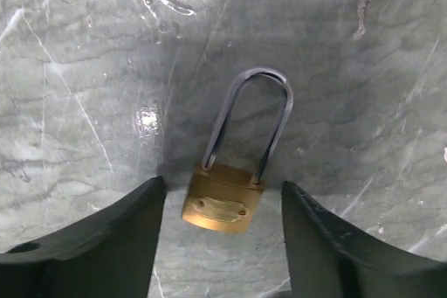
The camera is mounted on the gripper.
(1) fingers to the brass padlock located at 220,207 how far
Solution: 0.9 cm.
